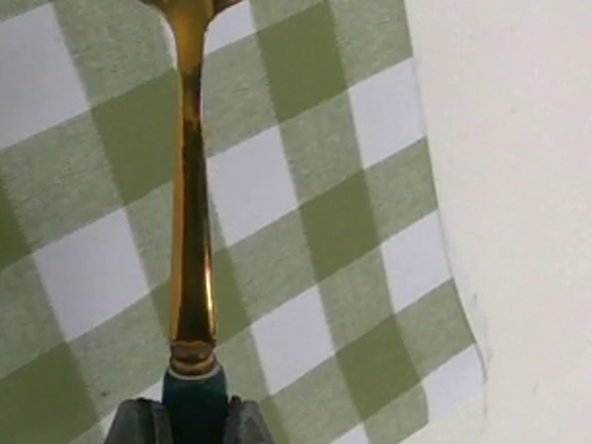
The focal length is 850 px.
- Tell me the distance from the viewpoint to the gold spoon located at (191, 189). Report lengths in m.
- 0.128 meters
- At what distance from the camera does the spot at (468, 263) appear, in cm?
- 31.8 centimeters
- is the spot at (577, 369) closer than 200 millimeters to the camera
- No
